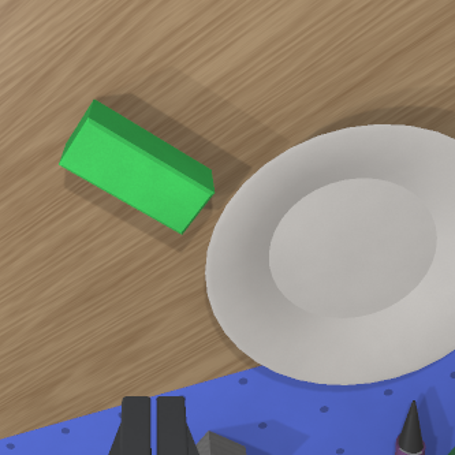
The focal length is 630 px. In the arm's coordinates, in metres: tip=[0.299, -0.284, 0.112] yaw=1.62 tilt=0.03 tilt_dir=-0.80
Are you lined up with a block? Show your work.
Block: at (137, 167)
Spot straight below the gripper: (159, 160)
Offset right in the image: about -0.009 m
Offset up in the image: about -0.003 m
Image right, in the arm's axes = (cos(yaw), sin(yaw)) = (cos(1.62), sin(1.62)) = (-0.049, 0.999)
Image up, in the arm's axes = (-sin(yaw), cos(yaw)) = (-0.999, -0.049)
Move = offset right * image right + offset up * image up = -0.009 * (-0.049, 0.999) + (-0.003) * (-0.999, -0.049) = (0.003, -0.009) m
Target = tip + move = (0.299, -0.284) + (0.003, -0.009) = (0.302, -0.293) m
Length of the move = sqrt(0.003^2 + (-0.009)^2) = 0.009 m
Lined up (within 0.02 m)? 0.009 < 0.02, so yes
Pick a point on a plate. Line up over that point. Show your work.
Plate: at (358, 254)
Spot straight below the gripper: (159, 160)
Offset right in the image: about 0.094 m
Offset up in the image: about -0.059 m
Image right, in the arm's axes = (cos(yaw), sin(yaw)) = (cos(1.62), sin(1.62)) = (-0.049, 0.999)
Image up, in the arm's axes = (-sin(yaw), cos(yaw)) = (-0.999, -0.049)
Move = offset right * image right + offset up * image up = 0.094 * (-0.049, 0.999) + (-0.059) * (-0.999, -0.049) = (0.054, 0.097) m
Target = tip + move = (0.299, -0.284) + (0.054, 0.097) = (0.353, -0.187) m
Length of the move = sqrt(0.054^2 + 0.097^2) = 0.111 m
Already lined up (within 0.02 m)? 0.111 >= 0.02, so no
